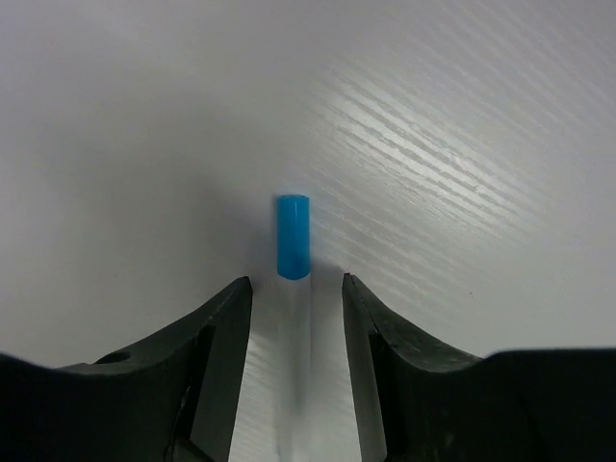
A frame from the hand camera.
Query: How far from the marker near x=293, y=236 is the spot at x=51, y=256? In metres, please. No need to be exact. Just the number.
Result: 0.09
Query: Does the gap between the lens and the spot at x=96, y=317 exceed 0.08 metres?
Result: yes
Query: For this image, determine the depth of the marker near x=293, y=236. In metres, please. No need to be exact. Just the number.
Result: 0.14
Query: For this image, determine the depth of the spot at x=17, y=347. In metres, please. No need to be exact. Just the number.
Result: 0.15
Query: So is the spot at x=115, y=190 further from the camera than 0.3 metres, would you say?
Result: no
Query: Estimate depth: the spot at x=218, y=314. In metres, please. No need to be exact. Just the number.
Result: 0.10
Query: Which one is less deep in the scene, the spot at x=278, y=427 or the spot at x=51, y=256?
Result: spot at x=51, y=256
